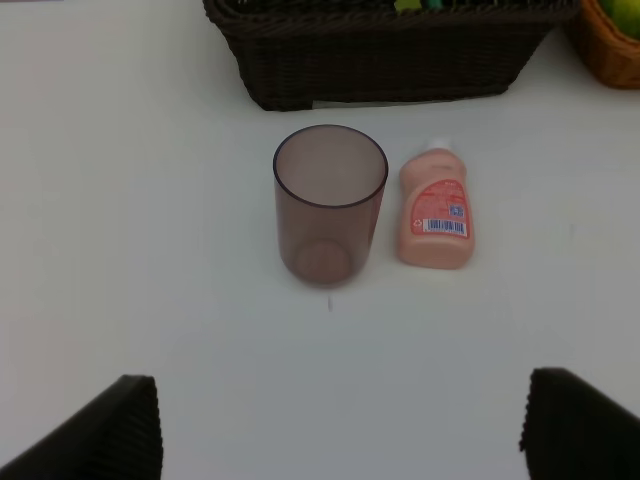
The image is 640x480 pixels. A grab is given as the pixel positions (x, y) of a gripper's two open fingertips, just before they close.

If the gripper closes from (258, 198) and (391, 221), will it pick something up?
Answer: Yes

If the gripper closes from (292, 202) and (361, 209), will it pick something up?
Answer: No

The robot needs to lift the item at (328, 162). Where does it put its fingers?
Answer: [[256, 199], [397, 211]]

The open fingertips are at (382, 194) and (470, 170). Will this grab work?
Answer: Yes

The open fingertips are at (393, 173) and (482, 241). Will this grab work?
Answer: Yes

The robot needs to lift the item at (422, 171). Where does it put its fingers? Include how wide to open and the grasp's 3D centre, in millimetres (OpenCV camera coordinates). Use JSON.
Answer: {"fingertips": [[390, 194], [477, 218]], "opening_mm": 68, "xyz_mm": [83, -29, 462]}

